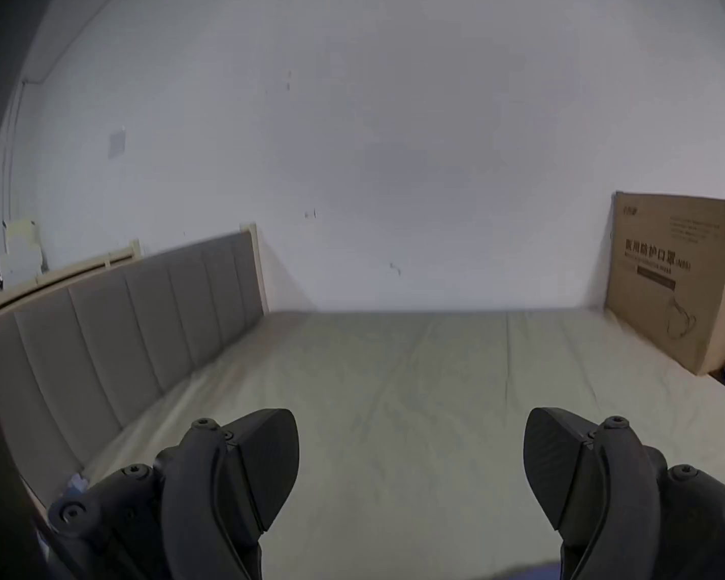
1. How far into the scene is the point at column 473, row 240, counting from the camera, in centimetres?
101.5
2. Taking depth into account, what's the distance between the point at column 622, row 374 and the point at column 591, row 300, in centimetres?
58.4
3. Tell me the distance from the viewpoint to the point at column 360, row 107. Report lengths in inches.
37.5
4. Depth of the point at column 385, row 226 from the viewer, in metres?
1.073
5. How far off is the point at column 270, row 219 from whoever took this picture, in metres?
1.166
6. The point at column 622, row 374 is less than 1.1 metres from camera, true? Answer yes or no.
yes
